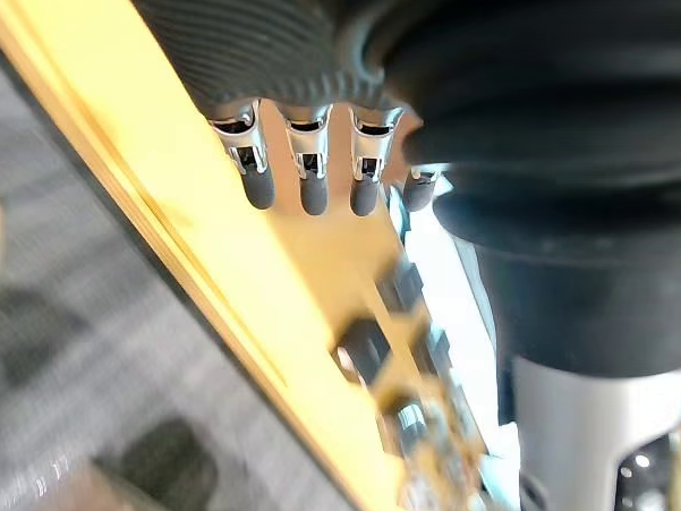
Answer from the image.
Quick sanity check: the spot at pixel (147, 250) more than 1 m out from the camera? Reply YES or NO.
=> NO
